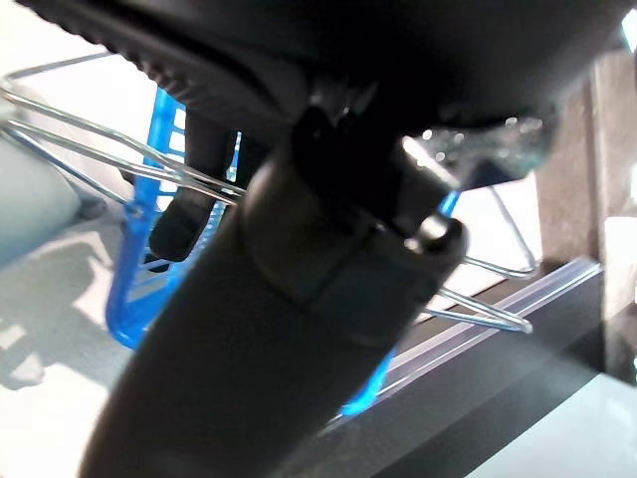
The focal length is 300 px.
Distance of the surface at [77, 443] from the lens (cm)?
about 49.0 centimetres

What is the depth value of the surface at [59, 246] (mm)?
about 454 millimetres

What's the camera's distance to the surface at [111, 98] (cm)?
about 47.0 centimetres

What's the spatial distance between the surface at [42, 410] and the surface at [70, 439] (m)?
about 0.066 metres

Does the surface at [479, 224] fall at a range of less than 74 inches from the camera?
yes

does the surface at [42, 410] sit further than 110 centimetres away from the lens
no

